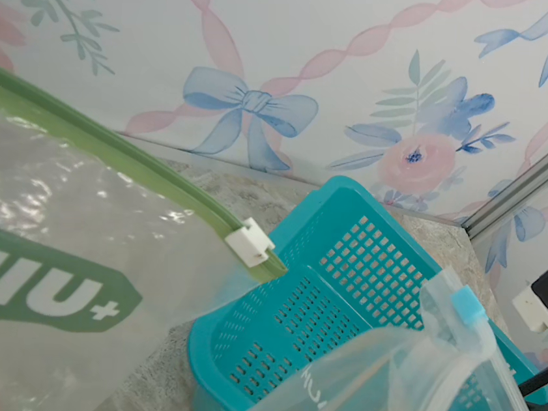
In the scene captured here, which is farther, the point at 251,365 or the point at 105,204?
the point at 251,365

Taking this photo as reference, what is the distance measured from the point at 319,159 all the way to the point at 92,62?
264 millimetres

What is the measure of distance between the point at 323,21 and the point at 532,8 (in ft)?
0.808

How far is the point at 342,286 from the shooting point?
20.06 inches

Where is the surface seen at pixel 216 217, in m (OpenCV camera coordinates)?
(-0.017, 0.004, 0.164)

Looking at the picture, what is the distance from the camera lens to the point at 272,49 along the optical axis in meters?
0.459

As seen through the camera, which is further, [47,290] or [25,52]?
[25,52]

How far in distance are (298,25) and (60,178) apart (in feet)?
1.127

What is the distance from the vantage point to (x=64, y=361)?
0.569 feet

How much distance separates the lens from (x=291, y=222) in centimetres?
38.4

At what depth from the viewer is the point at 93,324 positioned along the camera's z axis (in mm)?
170

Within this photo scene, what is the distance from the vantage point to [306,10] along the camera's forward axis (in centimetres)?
43.0

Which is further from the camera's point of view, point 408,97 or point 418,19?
point 408,97

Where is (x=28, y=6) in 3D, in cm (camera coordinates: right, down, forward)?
(-17.5, -14.2, 40.7)

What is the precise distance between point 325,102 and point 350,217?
13.4cm

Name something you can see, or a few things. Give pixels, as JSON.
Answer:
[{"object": "blue slider", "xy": [468, 306]}]

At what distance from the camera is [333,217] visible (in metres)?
0.472

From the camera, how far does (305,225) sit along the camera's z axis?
0.401m
